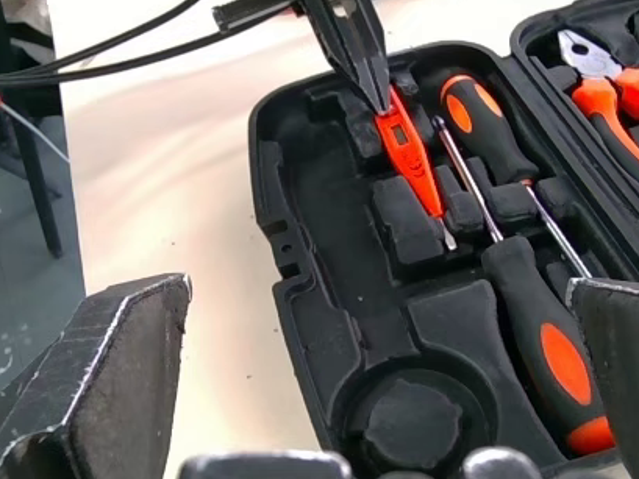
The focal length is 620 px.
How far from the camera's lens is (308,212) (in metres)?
0.311

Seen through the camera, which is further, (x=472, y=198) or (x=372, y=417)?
(x=472, y=198)

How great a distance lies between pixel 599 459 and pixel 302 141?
0.225 meters

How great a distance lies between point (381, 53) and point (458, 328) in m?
0.151

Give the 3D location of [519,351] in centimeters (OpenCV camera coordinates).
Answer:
(7.3, 4.1, 22.3)

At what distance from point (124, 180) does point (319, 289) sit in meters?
0.175

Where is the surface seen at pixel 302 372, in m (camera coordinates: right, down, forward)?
(-0.006, 0.049, 0.229)

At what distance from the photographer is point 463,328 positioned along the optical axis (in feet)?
0.756

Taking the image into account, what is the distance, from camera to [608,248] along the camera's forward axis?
0.245 m

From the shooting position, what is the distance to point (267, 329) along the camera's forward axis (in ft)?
0.918

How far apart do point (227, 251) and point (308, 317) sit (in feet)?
0.279

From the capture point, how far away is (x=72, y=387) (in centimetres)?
6.2

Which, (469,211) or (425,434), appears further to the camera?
(469,211)

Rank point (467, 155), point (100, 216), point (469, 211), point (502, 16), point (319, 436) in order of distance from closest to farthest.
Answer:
1. point (319, 436)
2. point (469, 211)
3. point (467, 155)
4. point (100, 216)
5. point (502, 16)

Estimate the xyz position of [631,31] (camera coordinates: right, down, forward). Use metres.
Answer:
(0.175, -0.116, 0.346)

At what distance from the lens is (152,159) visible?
0.382m

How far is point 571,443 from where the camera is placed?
7.77 inches

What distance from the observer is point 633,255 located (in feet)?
0.776

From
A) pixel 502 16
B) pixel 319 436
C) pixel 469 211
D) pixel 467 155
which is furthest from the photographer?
pixel 502 16

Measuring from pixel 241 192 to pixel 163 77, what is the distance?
0.146 meters

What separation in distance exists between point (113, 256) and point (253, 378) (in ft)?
0.379

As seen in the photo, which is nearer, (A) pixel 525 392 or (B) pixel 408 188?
(A) pixel 525 392

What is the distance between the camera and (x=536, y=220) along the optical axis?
10.54 inches
